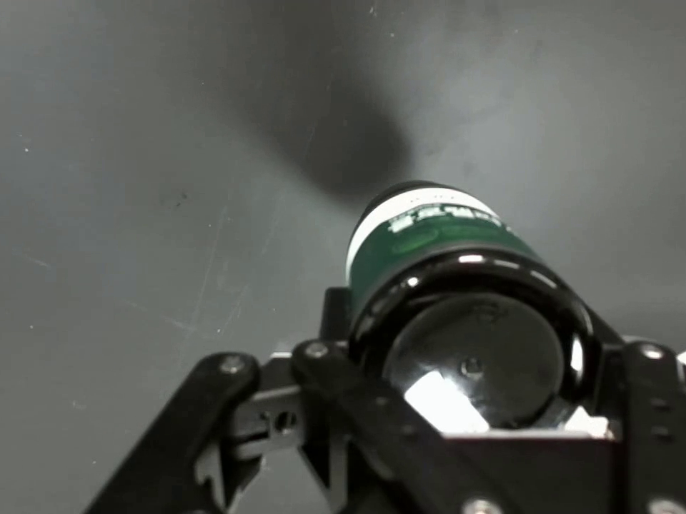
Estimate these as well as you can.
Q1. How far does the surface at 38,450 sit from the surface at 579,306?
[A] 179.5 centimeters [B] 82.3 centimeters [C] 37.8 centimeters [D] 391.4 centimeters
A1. C

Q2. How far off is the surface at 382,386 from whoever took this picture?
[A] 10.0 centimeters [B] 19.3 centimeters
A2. A

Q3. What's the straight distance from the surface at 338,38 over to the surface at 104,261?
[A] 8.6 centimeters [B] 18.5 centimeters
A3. B

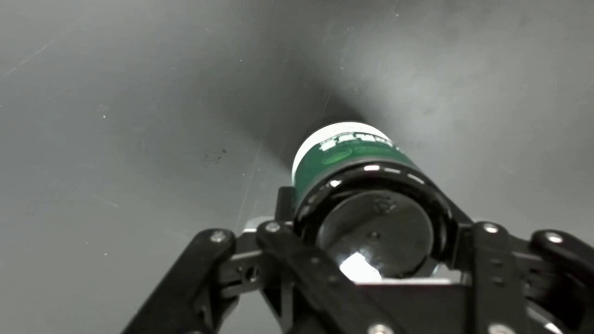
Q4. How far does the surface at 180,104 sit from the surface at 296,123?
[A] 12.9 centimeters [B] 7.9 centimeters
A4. B

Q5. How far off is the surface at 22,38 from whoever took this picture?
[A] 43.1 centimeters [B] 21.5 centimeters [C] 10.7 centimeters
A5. B

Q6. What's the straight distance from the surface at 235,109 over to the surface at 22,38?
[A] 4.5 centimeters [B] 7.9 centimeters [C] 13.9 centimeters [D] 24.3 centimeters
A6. C

